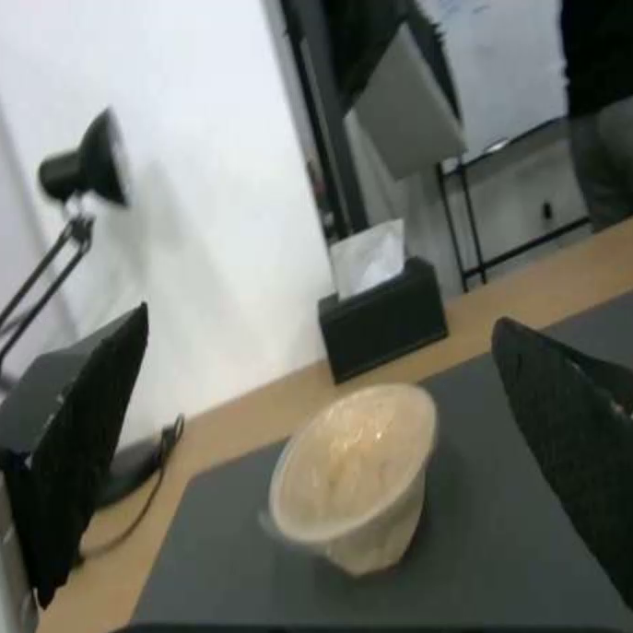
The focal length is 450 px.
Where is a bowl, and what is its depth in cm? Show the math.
Location: (354, 474)
Edge pixels: (289, 441), (425, 497)
Apparent span = sqrt((425 - 289)**2 + (497 - 441)**2) = 147 px
True span ~ 13.7 cm
Distance from the camera = focal length * true span / apparent span = 450 * 13.7 / 147 = 41.9 cm
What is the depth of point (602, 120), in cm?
109.2
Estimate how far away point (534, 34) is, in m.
2.521
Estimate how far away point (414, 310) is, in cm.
71.4
